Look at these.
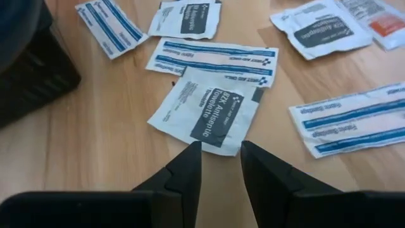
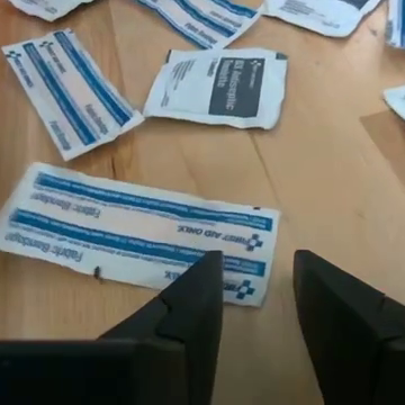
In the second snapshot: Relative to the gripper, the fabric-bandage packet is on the left.
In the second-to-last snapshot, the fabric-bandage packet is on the right.
